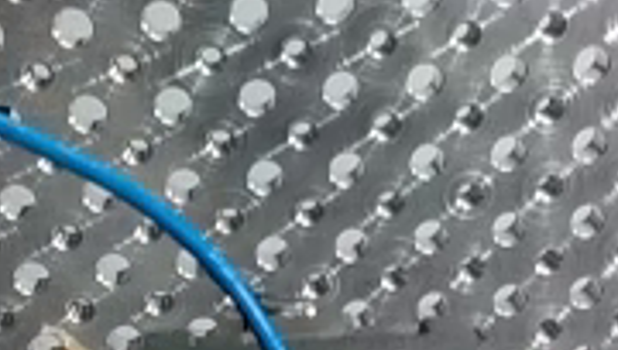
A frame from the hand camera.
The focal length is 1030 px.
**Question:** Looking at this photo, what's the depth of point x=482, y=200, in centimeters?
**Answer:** 26 cm from the camera.

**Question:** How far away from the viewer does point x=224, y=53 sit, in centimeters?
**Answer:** Approximately 24 cm.

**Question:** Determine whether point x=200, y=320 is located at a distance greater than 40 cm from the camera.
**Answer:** Nope.

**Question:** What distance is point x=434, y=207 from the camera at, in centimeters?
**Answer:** I'd estimate 26 cm.

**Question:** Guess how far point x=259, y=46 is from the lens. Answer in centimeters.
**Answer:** Approximately 24 cm.

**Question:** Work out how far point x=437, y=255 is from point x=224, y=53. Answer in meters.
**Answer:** Just about 0.07 m.

